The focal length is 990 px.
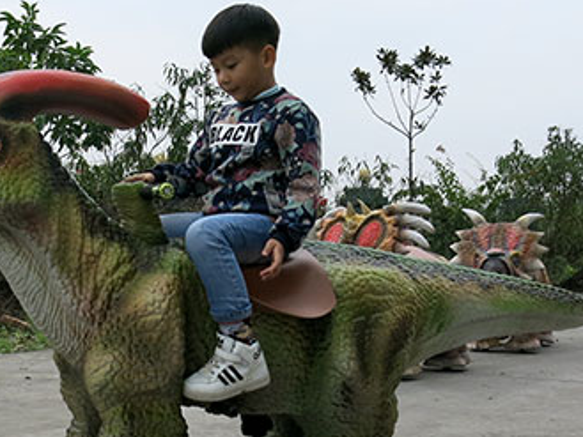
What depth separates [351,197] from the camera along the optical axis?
1454 centimetres

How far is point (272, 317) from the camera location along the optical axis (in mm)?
3061

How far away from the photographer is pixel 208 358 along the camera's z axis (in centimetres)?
293

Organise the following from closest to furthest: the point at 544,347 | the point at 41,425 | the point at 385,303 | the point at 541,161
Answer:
1. the point at 385,303
2. the point at 41,425
3. the point at 544,347
4. the point at 541,161

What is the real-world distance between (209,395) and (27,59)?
812 cm

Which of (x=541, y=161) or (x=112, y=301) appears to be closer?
(x=112, y=301)

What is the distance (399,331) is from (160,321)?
0.85 m

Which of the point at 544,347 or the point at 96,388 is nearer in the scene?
the point at 96,388

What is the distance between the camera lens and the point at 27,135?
2809mm

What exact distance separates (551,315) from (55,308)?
1.89 meters

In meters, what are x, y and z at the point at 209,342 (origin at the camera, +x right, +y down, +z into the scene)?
(-0.24, 0.37, 2.94)

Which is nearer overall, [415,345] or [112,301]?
[112,301]

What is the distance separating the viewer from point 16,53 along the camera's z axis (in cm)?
1019

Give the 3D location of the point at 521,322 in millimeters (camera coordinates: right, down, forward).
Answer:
(823, 378, 3707)

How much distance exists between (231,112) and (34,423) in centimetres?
189

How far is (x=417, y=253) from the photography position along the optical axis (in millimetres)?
6515

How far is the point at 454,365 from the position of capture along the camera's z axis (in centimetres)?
658

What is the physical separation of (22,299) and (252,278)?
699mm

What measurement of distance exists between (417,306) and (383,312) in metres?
0.17

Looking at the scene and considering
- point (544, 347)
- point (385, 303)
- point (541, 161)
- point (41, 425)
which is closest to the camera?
point (385, 303)

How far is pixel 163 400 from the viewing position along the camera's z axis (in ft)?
9.29

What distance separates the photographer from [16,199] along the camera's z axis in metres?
2.76

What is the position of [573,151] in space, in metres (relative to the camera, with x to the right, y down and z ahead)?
(4.10, -0.99, 15.23)
